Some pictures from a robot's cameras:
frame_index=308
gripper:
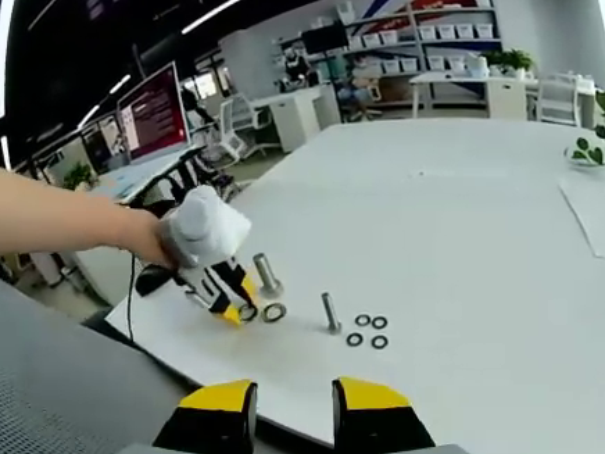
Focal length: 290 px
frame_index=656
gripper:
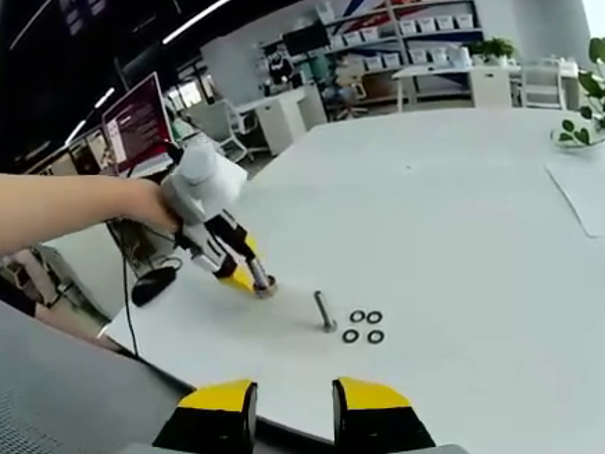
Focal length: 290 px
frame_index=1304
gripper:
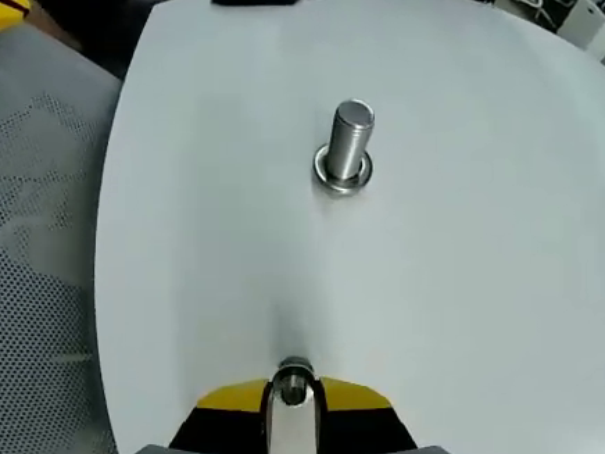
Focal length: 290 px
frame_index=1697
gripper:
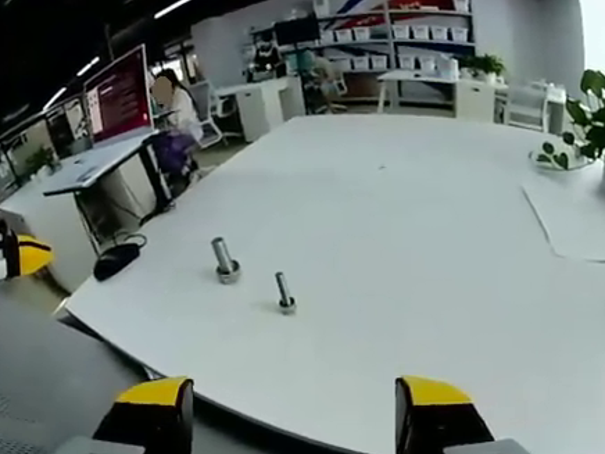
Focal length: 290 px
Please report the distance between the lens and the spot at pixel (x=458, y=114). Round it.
Relative to the camera, the spot at pixel (x=458, y=114) sits at a depth of 8 feet.
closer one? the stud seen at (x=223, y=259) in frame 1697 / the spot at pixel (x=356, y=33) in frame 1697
Between the stud seen at (x=223, y=259) in frame 1697 and the spot at pixel (x=356, y=33) in frame 1697, the lens is nearest to the stud seen at (x=223, y=259) in frame 1697.
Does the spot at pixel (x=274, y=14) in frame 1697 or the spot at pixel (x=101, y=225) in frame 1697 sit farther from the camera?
Of the spot at pixel (x=274, y=14) in frame 1697 and the spot at pixel (x=101, y=225) in frame 1697, the more distant from the viewpoint is the spot at pixel (x=274, y=14) in frame 1697.
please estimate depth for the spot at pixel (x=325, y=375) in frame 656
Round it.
From where the picture was taken, the spot at pixel (x=325, y=375) in frame 656 is about 1 foot away.
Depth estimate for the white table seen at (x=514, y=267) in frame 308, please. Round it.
The camera's distance to the white table seen at (x=514, y=267) in frame 308 comes out to 1 foot.
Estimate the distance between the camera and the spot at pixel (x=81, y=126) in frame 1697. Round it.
Along the camera's viewing axis, the spot at pixel (x=81, y=126) in frame 1697 is 13 feet out.
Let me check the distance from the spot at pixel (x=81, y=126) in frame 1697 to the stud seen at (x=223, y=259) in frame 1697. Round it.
The straight-line distance between the spot at pixel (x=81, y=126) in frame 1697 and the stud seen at (x=223, y=259) in frame 1697 is 18 feet.
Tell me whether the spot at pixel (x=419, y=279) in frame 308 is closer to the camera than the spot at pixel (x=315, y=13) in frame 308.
Yes.
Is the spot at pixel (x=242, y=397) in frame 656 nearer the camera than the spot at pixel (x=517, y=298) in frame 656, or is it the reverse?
For the spot at pixel (x=242, y=397) in frame 656 versus the spot at pixel (x=517, y=298) in frame 656, closer to the camera is the spot at pixel (x=242, y=397) in frame 656.
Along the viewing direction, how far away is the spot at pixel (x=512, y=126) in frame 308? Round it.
Seen from the camera, the spot at pixel (x=512, y=126) in frame 308 lies at a depth of 3 feet.
